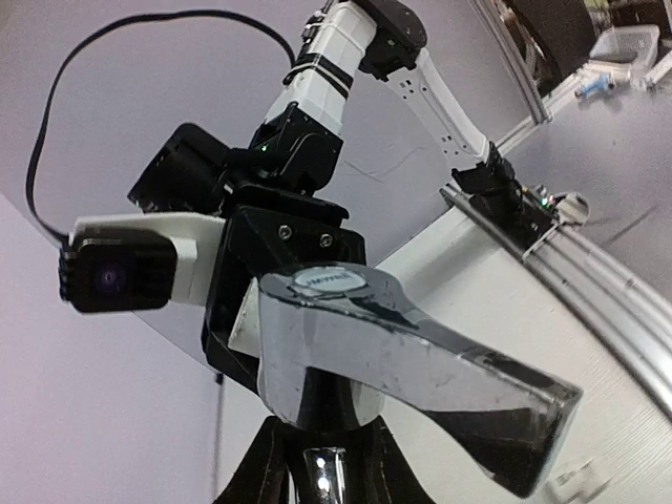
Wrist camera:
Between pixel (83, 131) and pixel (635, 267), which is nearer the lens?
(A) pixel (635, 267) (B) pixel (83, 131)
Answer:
(A) pixel (635, 267)
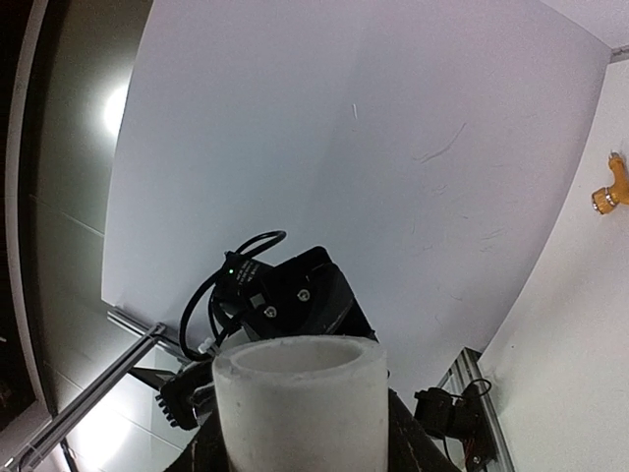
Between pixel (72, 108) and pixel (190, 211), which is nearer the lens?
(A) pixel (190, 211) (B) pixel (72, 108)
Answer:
(A) pixel (190, 211)
